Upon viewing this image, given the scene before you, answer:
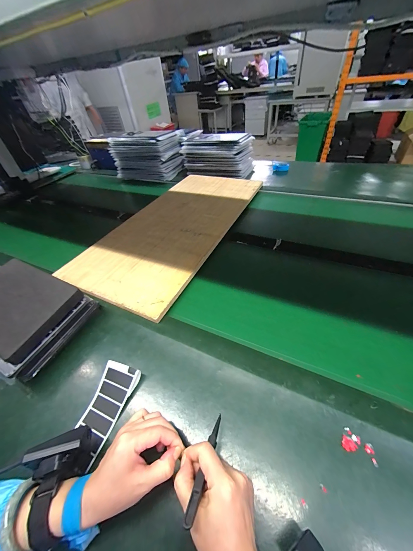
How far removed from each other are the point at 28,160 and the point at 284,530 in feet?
5.48

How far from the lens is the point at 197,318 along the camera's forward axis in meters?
0.44

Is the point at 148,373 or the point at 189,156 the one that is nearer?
the point at 148,373

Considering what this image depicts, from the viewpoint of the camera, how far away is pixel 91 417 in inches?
13.29

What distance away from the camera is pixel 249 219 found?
706 millimetres

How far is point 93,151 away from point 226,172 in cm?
84.0

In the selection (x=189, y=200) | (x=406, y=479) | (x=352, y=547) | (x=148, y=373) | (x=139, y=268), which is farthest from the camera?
(x=189, y=200)

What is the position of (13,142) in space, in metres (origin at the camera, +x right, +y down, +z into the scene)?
(-0.950, -0.654, 1.063)

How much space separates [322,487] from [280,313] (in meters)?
0.25

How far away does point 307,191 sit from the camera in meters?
0.80

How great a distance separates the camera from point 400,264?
19.21 inches

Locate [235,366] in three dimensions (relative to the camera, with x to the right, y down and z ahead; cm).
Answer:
(4.9, 15.2, 36.0)

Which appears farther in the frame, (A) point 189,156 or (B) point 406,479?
(A) point 189,156

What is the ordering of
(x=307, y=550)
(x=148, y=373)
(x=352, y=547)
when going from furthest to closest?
1. (x=148, y=373)
2. (x=352, y=547)
3. (x=307, y=550)

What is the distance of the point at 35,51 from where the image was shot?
79.2cm

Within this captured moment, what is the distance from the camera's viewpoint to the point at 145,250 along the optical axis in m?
0.60

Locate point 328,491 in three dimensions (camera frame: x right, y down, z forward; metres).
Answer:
(0.144, 0.255, 0.255)

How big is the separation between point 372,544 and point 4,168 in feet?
5.03

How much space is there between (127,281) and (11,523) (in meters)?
0.38

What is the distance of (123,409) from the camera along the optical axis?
0.34 meters

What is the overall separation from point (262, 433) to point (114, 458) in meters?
0.19

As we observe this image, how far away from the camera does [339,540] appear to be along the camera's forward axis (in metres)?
0.23

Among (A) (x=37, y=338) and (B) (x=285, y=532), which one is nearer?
(B) (x=285, y=532)
